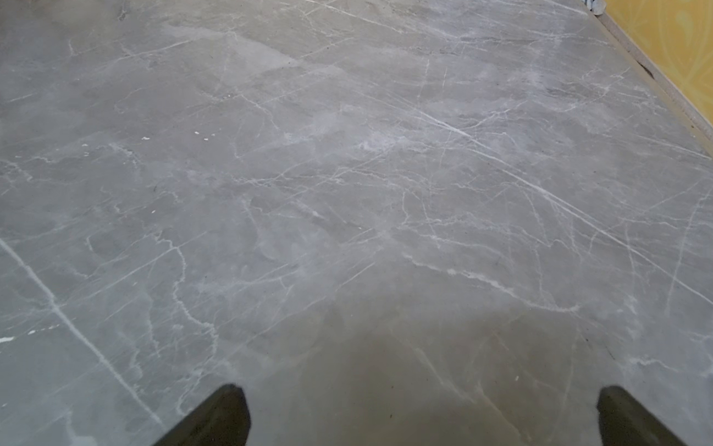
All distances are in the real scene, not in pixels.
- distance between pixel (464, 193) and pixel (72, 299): 194 mm
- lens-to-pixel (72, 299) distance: 192 mm
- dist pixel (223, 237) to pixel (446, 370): 125 mm
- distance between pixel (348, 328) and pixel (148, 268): 101 mm
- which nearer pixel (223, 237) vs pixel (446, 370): pixel (446, 370)
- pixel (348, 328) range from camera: 171 mm
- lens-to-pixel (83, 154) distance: 243 mm
